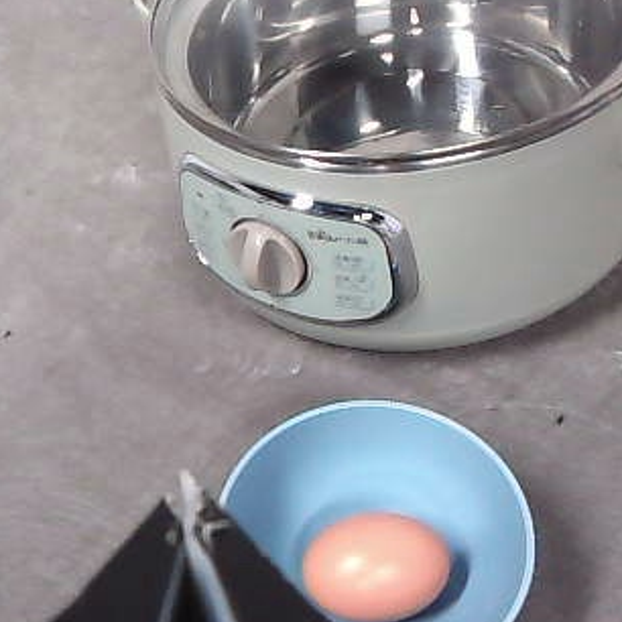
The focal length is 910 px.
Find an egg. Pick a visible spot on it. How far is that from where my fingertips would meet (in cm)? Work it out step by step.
Where the fingertips would meet: at (188, 519), depth ~ 13.4 cm
Egg: at (379, 568), depth ~ 36.2 cm
Ahead = object depth - fingertip depth = 36.2 - 13.4 = 22.8 cm
Right of the fingertips ~ 7.5 cm
Down from the fingertips ~ 6.3 cm
Distance = sqrt(ahead**2 + right**2 + down**2) = sqrt(22.8**2 + 7.5**2 + 6.3**2) = 24.8 cm
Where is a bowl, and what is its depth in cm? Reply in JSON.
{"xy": [338, 462], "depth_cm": 40.2}
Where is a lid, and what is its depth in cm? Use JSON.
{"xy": [409, 11], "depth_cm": 49.8}
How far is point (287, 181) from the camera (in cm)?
37.9
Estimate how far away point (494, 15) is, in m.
0.489
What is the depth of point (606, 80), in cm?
36.2
